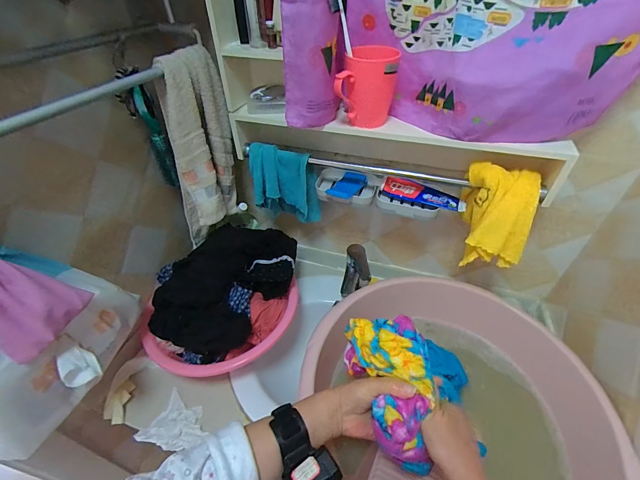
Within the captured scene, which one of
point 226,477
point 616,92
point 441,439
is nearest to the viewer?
point 226,477

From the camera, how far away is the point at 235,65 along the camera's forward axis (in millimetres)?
567

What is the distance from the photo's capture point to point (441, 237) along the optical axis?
78.8cm

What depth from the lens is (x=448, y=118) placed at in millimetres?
499

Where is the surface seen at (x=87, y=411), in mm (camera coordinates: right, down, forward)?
(-452, 335, 608)

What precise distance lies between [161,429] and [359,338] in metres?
0.459

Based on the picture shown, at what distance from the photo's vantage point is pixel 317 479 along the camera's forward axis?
1.065 feet

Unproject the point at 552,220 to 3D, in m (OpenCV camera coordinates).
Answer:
(0.491, -0.042, 0.658)

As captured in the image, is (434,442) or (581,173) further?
(581,173)

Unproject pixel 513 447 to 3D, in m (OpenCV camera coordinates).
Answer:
(0.324, 0.346, 0.522)

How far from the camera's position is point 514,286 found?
77.2 centimetres

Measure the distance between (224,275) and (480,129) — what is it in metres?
0.539

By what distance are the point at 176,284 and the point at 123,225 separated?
167 millimetres

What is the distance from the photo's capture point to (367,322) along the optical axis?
39.8 centimetres

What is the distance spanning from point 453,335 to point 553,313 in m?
0.263

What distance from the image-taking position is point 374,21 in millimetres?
496

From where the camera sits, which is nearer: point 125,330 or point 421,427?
point 421,427

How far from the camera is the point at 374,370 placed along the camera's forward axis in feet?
1.256

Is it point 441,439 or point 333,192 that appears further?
point 333,192

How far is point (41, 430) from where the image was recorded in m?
0.459

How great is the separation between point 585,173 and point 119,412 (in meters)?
1.006

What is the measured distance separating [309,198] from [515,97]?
1.348 ft

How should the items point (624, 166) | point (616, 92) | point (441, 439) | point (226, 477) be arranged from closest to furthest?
1. point (226, 477)
2. point (441, 439)
3. point (616, 92)
4. point (624, 166)
